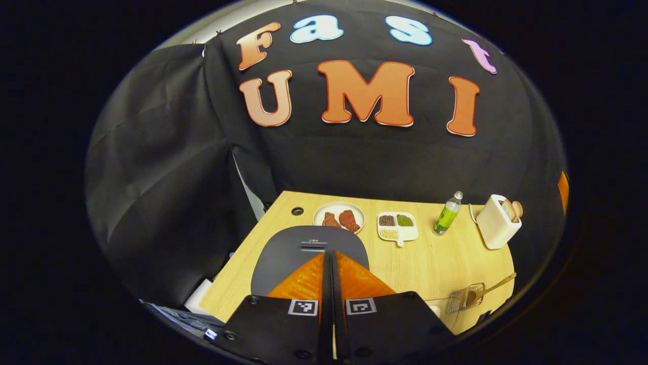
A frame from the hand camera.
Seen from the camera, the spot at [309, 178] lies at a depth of 83.9 cm.
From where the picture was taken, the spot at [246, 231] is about 114.2 cm away.
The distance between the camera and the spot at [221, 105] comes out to 69.3 cm.
